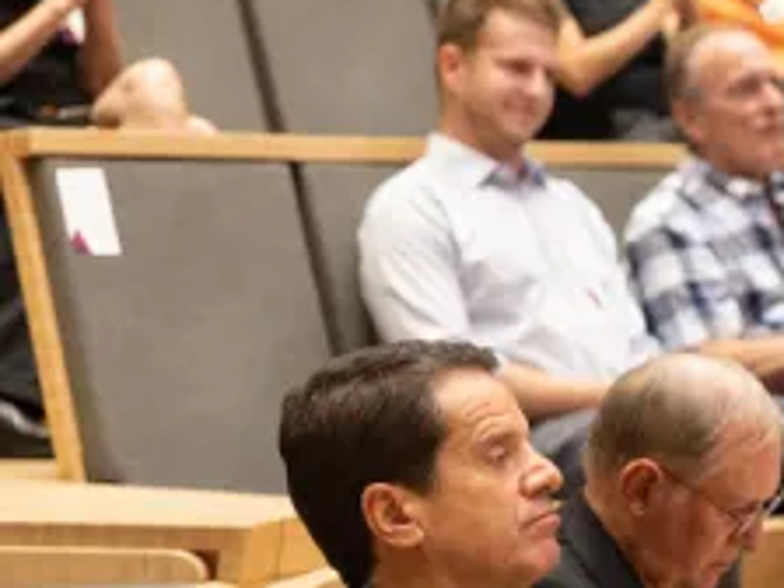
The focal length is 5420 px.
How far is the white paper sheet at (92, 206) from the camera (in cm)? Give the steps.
Opposite edges: (76, 165), (97, 257)
Physical size ≈ 10.3 cm
Apparent size = √((97 - 76)² + (257 - 165)²) = 94 px
Depth = focal length · physical size / apparent size = 5420 · 10.3 / 94 = 593.9 cm
